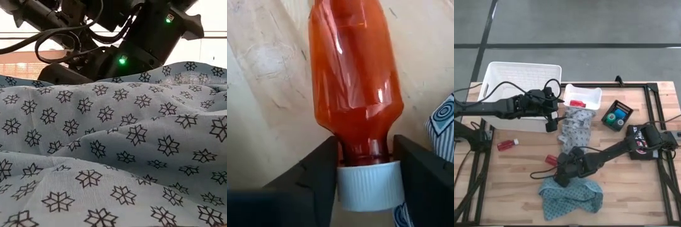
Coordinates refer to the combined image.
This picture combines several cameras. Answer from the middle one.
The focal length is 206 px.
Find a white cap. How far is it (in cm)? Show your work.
Location: (367, 185)
Endpoints: (338, 191), (401, 184)
Size in pixels = √((401 − 338)² + (191 − 184)²) = 63 px
Actual size ≈ 2.7 cm
Depth = focal length × actual size / size in pixels = 206 × 2.7 / 63 = 8.8 cm
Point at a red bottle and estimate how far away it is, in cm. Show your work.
Location: (351, 75)
Endpoints: (314, 107), (402, 102)
Size in pixels = √((402 − 314)² + (107 − 102)²) = 88 px
Actual size ≈ 4.1 cm
Depth = focal length × actual size / size in pixels = 206 × 4.1 / 88 = 9.6 cm
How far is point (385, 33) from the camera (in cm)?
9.8
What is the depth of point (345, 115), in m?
0.088
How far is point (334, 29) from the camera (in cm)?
9.1
